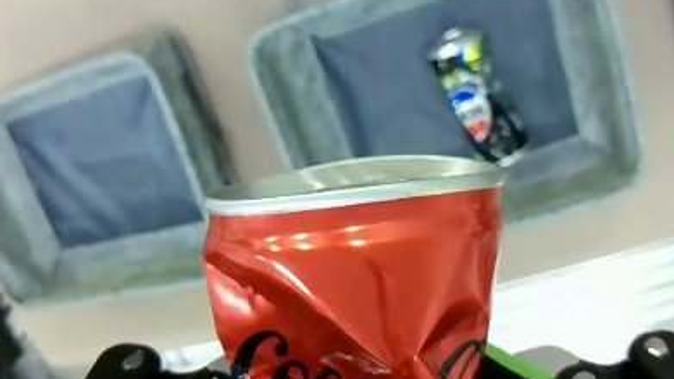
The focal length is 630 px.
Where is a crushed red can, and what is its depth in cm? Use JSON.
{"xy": [350, 269], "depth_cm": 10.2}
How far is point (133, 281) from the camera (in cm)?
60.7
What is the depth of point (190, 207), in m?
0.63
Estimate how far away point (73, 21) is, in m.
0.59
